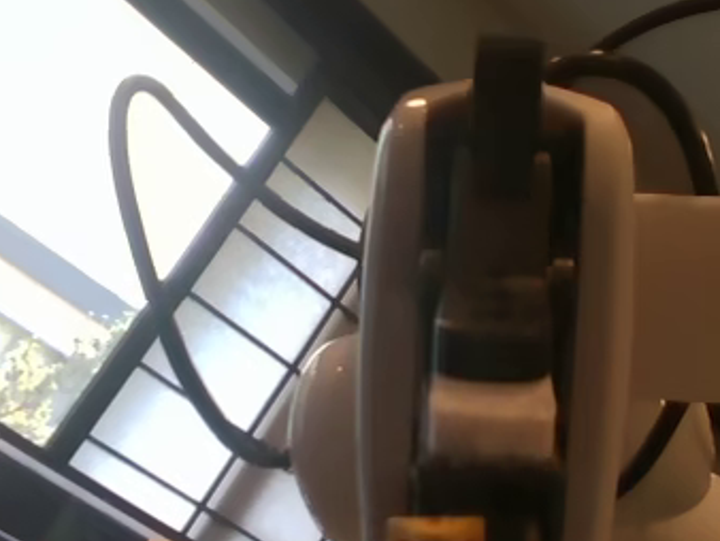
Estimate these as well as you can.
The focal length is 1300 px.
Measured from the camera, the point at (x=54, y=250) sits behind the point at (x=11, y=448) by 2.4 ft.
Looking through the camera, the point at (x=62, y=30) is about 8.9 ft away.
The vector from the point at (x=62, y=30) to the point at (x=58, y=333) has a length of 2.1 ft.
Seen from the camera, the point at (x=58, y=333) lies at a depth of 9.4 ft.
